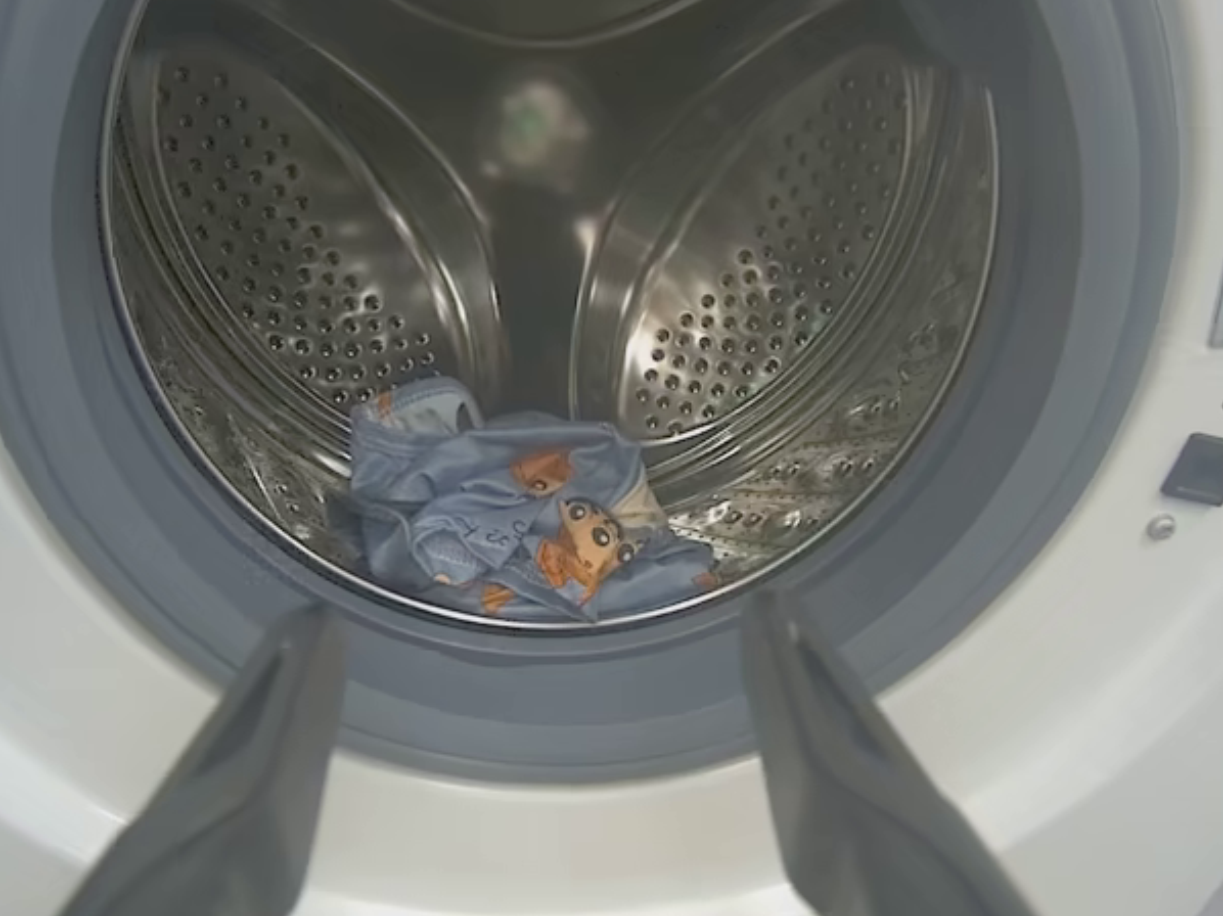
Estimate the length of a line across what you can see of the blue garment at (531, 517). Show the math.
Actual size ≈ 16.7 cm
Edges: (353, 464), (711, 571)
Size in pixels = √((711 - 353)² + (571 - 464)²) = 374 px
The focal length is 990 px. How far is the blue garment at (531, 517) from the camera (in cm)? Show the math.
Distance from the camera = focal length · actual size / size in pixels = 990 · 16.7 / 374 = 44.2 cm
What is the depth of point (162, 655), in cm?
31.9
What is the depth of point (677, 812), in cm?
36.9
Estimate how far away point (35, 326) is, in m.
0.262
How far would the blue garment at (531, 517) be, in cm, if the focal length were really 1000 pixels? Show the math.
Distance from the camera = focal length · actual size / size in pixels = 1000 · 16.7 / 374 = 44.7 cm
